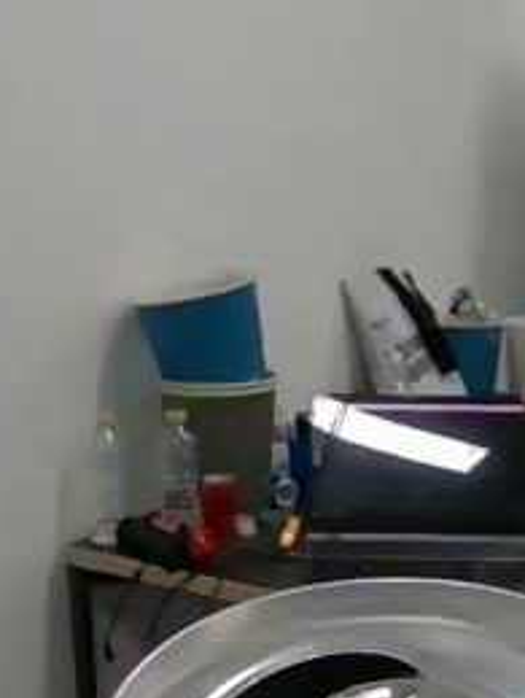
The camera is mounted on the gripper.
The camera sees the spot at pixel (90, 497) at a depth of 1.73 m.
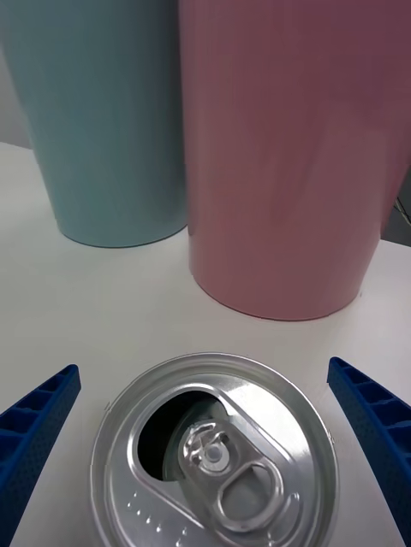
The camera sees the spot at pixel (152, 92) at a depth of 0.25 m.
